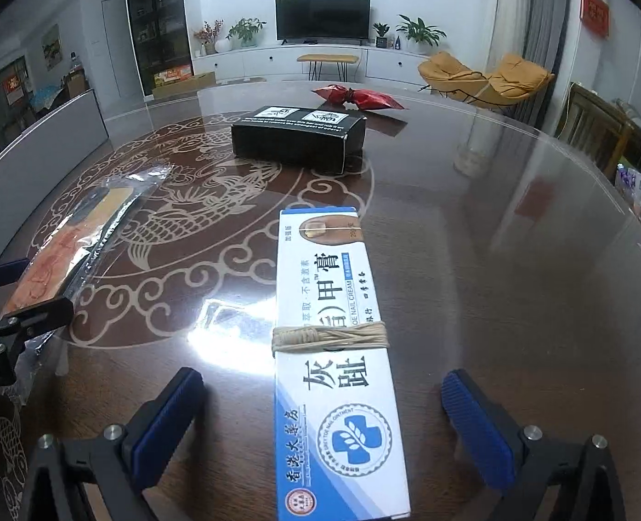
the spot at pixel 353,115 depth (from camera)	22 cm
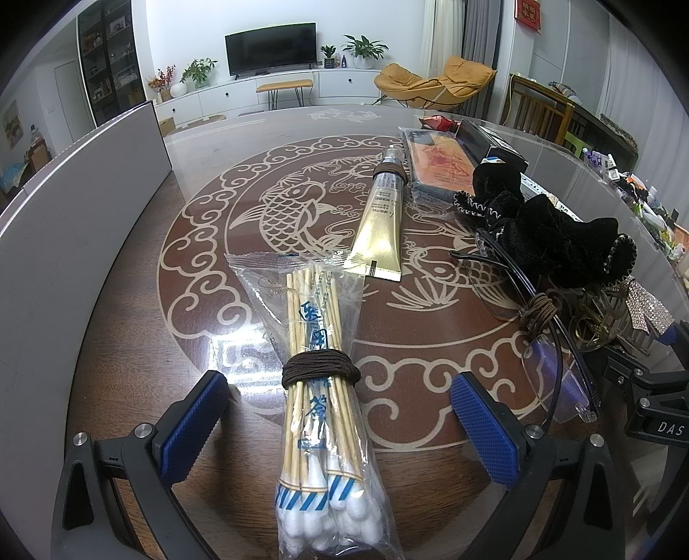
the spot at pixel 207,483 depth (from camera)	9 cm
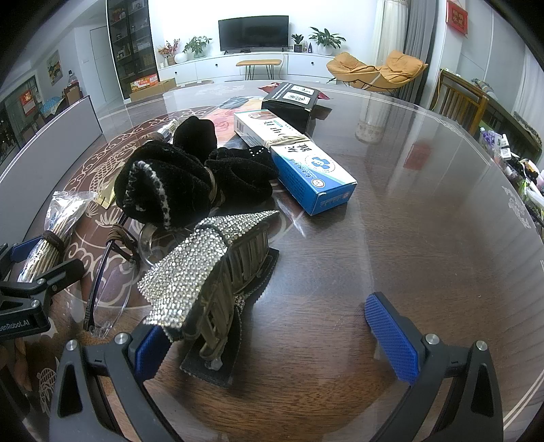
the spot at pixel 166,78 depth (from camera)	216 cm
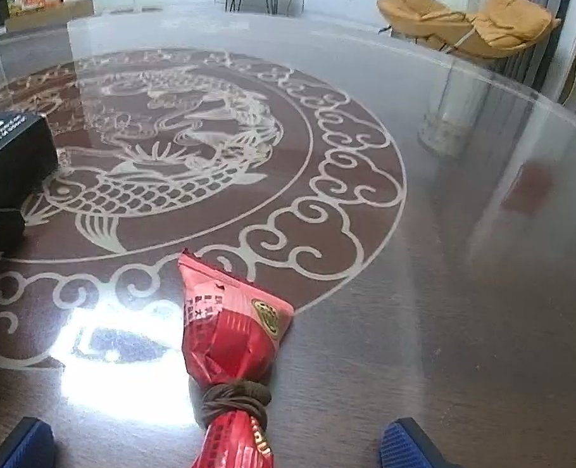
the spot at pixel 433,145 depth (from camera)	26 cm
